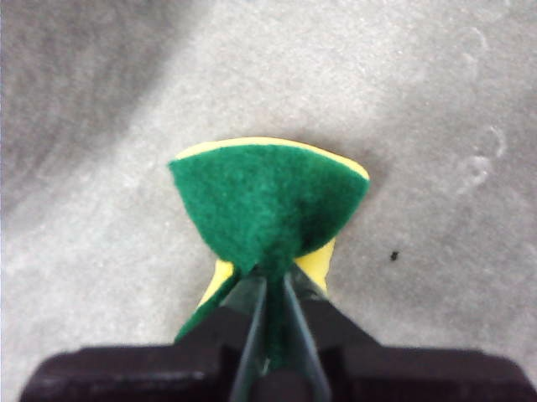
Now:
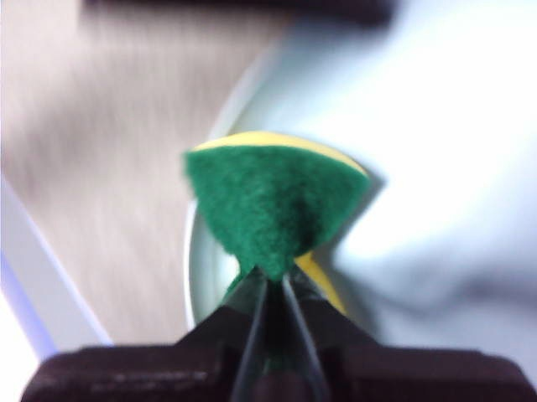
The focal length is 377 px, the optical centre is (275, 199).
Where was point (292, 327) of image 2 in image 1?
on the gripper
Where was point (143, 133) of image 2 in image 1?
out of view
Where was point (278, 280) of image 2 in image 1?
on the gripper
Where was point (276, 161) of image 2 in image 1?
moved
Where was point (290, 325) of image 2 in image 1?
on the gripper
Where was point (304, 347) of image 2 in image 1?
on the gripper
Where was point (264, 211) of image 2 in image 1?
moved
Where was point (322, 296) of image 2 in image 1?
on the gripper
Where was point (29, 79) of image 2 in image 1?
out of view
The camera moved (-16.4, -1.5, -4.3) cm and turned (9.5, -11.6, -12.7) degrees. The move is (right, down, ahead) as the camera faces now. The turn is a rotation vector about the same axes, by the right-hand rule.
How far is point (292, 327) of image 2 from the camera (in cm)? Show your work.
In image 1: it moves with the camera, so can't triangulate
Estimated depth ≈ 9.7 cm
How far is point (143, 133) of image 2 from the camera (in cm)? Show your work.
In image 1: out of view, so can't triangulate
Estimated depth ≈ 28.9 cm
